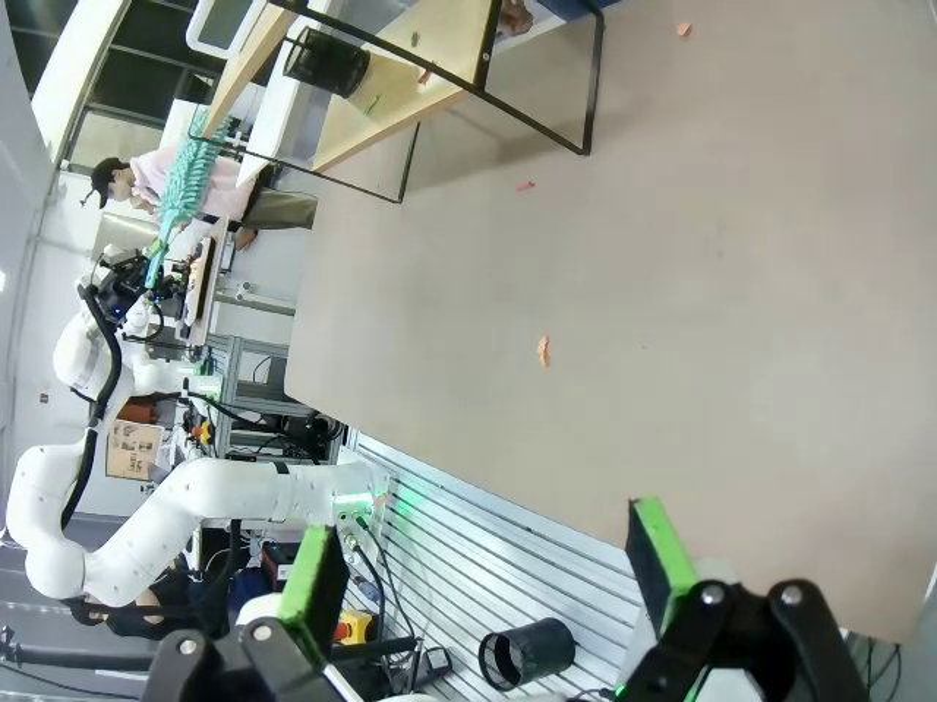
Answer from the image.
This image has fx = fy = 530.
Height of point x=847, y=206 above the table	0 millimeters
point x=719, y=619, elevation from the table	296 millimeters
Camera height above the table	391 millimeters
